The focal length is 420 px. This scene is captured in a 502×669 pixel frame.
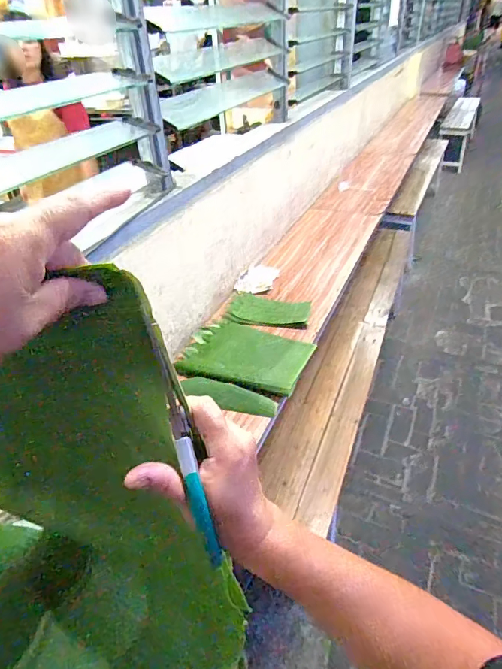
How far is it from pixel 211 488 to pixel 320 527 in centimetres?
85.7

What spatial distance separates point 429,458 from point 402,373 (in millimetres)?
466

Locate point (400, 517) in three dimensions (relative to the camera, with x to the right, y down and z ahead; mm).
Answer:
(532, 649, 1498)

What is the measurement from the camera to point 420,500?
1.574m

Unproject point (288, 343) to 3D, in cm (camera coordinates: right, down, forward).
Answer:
(9.6, 2.2, 109.5)

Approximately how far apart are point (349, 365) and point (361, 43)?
1.960 m

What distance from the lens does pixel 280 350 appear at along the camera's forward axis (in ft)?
3.503

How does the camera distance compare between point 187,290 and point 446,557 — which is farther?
point 446,557

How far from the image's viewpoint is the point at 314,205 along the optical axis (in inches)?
73.76

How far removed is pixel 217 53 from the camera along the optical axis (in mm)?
2420

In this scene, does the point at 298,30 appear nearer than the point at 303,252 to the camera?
No

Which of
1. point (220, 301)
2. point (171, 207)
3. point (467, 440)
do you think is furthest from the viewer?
point (467, 440)

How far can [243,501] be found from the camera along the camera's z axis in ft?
1.046

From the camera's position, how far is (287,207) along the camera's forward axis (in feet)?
5.138

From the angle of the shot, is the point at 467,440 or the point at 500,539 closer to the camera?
the point at 500,539

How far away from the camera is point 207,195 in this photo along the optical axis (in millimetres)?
1085

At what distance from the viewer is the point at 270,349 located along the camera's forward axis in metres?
1.072

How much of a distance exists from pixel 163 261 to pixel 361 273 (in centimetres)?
127.1

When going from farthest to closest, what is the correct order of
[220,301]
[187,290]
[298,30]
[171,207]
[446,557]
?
[298,30], [446,557], [220,301], [187,290], [171,207]

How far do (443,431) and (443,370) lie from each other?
0.573 meters

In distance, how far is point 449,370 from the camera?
2.242 meters

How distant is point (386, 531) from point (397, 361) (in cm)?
81.7

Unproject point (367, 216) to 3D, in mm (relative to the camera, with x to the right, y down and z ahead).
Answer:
(482, -491, 1753)
